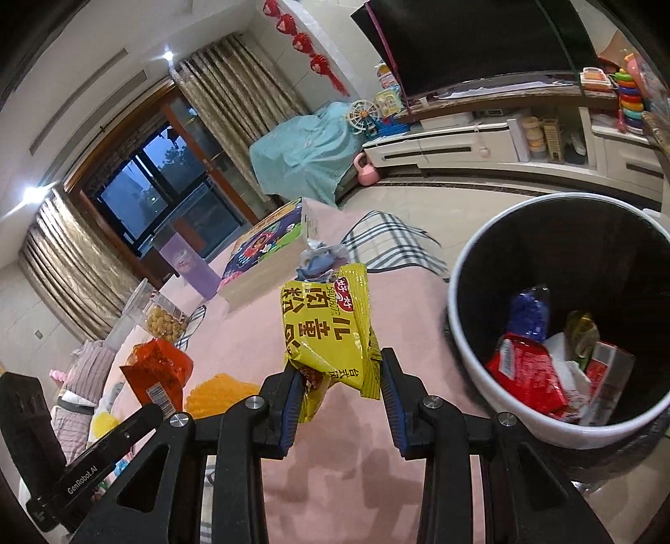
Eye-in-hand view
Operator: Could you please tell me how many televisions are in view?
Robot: Just one
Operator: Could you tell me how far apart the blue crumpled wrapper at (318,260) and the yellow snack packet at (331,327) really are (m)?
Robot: Estimated: 0.20 metres.
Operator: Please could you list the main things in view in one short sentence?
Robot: There is a gripper holding a yellow packet, a bin with wrappers in it, a pink-covered surface, a television on a white stand, patterned curtains and red hanging decorations.
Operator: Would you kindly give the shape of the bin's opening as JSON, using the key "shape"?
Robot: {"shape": "round"}
